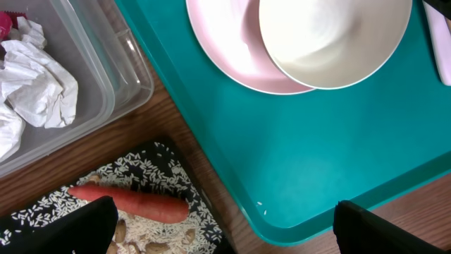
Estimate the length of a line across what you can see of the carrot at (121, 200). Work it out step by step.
True span ≈ 13.0 cm
Endpoints: (68, 190), (187, 214)
Span in the image = √((187 - 68)² + (214 - 190)²) = 121 px
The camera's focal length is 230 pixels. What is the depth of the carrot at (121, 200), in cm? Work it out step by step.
Distance from the camera = focal length · true span / span in the image = 230 · 13.0 / 121 = 24.7 cm
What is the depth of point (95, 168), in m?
0.26
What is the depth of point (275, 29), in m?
0.22
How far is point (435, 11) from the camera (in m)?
0.22
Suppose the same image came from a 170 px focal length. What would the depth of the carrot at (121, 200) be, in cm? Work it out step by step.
Distance from the camera = focal length · true span / span in the image = 170 · 13.0 / 121 = 18.3 cm
